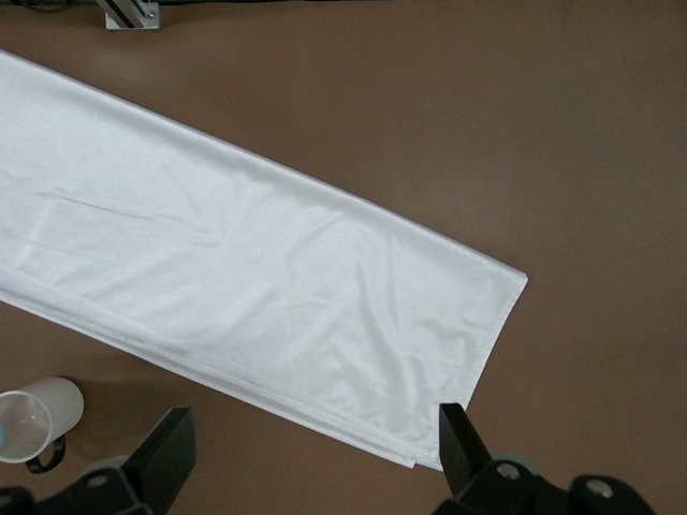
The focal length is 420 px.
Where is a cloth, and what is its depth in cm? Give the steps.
Position in the image: (154, 236)
Endpoints: (177, 373), (266, 159)
Size in pixels = √((266 − 177)² + (373 − 159)²) = 232 px
Actual size ≈ 35.4 cm
Distance from the camera = focal length × actual size ÷ size in pixels = 420 × 35.4 ÷ 232 = 64.1 cm
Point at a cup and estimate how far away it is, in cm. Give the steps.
Position in the image: (39, 412)
Endpoints: (41, 380), (41, 472)
Size in pixels = 472 − 380 = 92 px
Actual size ≈ 13.6 cm
Distance from the camera = focal length × actual size ÷ size in pixels = 420 × 13.6 ÷ 92 = 62.1 cm
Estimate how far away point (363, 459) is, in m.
0.645
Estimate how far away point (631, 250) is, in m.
0.665
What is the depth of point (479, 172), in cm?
65.6
